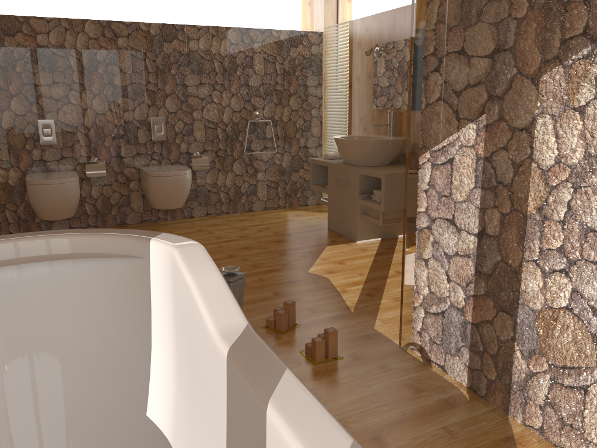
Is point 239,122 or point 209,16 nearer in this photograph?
point 209,16

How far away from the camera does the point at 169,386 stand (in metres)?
1.38

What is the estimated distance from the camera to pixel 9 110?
158 inches

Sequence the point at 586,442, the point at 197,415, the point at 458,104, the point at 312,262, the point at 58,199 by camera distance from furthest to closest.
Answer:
the point at 58,199 > the point at 312,262 > the point at 458,104 > the point at 586,442 > the point at 197,415

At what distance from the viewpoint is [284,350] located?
2.24 metres

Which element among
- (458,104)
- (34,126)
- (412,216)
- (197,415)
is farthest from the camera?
(34,126)

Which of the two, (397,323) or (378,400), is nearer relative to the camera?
(378,400)

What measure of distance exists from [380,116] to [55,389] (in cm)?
348

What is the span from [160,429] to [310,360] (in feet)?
2.86

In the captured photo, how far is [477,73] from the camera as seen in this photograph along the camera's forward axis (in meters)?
1.69

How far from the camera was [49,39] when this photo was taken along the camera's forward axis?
159 inches

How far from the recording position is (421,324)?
6.90ft

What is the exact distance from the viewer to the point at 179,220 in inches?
187

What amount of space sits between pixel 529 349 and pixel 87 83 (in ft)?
12.8

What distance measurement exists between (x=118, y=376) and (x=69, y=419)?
0.17 meters

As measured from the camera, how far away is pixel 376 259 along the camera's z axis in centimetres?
353

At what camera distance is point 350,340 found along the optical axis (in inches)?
91.7

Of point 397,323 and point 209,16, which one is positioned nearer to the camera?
point 397,323

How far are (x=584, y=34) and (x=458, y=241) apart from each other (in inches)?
30.4

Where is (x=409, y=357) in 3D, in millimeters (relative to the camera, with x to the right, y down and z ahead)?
(467, 561, 2176)

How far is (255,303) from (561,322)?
5.32ft

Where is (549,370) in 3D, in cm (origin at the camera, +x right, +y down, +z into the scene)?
(76, 44, 156)

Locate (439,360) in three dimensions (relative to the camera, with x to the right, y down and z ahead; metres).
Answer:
(0.55, 0.53, 2.02)
